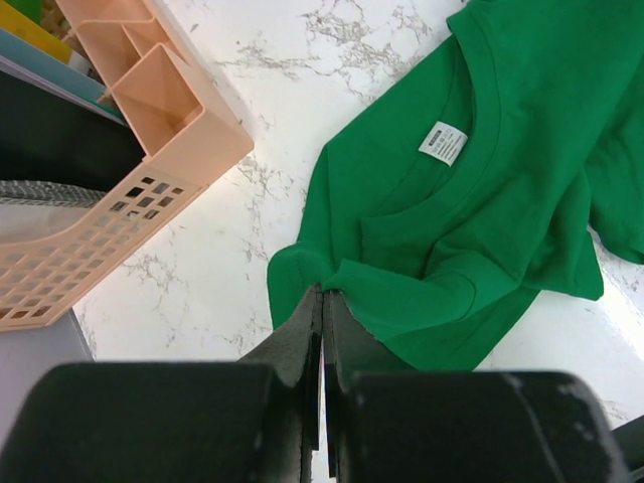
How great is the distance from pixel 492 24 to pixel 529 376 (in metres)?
0.375

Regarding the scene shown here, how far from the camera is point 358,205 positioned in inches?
13.70

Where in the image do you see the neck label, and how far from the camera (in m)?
[443,142], 0.333 m

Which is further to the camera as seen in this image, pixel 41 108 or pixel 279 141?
pixel 279 141

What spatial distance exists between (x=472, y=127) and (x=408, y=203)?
0.265ft

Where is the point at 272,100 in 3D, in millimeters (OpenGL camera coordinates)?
(-56, 145, -397)

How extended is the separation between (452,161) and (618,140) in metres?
0.125

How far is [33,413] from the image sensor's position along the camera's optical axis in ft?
0.105

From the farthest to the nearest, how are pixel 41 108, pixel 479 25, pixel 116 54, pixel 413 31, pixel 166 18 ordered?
pixel 166 18
pixel 116 54
pixel 413 31
pixel 479 25
pixel 41 108

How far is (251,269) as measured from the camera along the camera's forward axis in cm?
38.4

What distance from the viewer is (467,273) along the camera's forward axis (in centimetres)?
26.9

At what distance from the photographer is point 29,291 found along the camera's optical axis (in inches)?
14.79

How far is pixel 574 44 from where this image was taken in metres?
0.314

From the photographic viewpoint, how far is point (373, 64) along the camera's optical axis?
1.213 ft

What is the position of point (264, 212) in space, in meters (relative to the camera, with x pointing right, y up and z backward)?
(-0.062, 0.030, -0.386)

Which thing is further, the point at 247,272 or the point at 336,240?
the point at 247,272

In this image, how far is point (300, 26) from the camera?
15.59 inches

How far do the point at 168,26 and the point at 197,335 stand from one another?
0.328m
